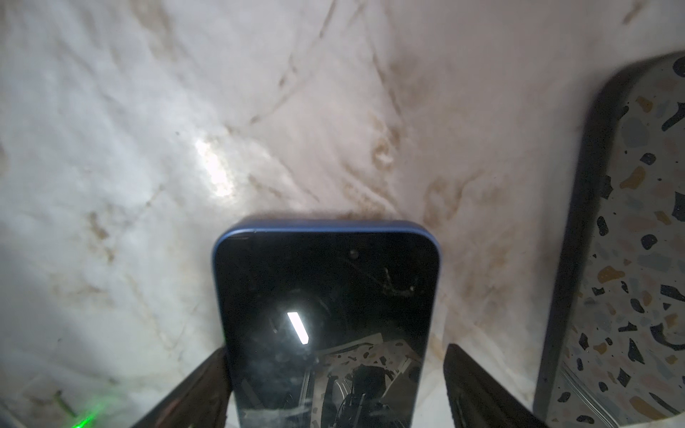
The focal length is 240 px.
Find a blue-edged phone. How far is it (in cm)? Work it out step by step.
Location: (326, 289)
Edges: (223, 324), (429, 324)
Size in the image = 429 - 223 = 206 px
Actual size ≈ 6.9 cm
Distance from the camera = focal length * actual size / size in the image = 240 * 6.9 / 206 = 8.0 cm
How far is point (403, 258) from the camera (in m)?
0.074
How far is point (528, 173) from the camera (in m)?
0.078
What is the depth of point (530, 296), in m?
0.094
